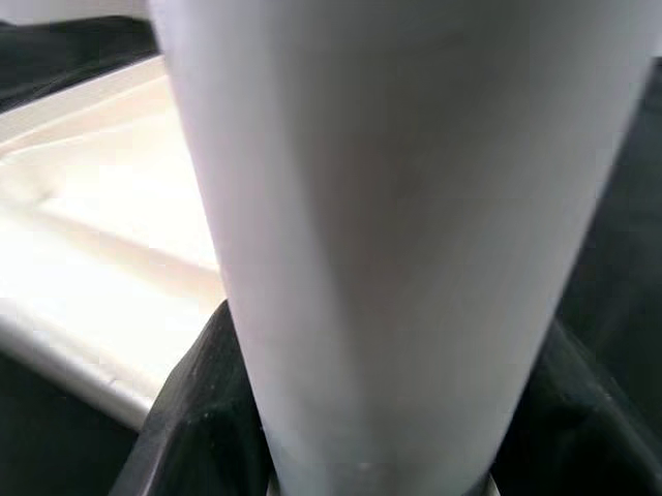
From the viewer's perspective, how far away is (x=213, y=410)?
56mm

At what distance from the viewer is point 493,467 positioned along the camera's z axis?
63 millimetres

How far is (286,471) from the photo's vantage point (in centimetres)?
6.3

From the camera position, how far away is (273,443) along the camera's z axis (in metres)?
0.063

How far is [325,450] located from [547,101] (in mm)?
51

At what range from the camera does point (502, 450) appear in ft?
0.204

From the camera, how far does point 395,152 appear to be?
45 millimetres

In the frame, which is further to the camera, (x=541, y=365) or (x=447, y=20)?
(x=541, y=365)

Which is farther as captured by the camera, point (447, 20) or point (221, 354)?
point (221, 354)

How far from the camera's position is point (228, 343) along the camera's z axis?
0.207 feet

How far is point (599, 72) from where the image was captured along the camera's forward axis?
46 millimetres

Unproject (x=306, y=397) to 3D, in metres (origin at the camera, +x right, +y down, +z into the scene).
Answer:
(-0.003, 0.021, 0.055)

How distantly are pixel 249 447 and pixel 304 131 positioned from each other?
1.74 inches

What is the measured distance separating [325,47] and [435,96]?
0.012m

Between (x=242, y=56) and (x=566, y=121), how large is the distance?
0.119 ft

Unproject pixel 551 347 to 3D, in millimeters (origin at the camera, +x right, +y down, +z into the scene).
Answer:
(32, 16, 61)

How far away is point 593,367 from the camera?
0.059m

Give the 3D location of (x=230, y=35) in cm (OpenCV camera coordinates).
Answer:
(-1.0, -2.1, 4.3)
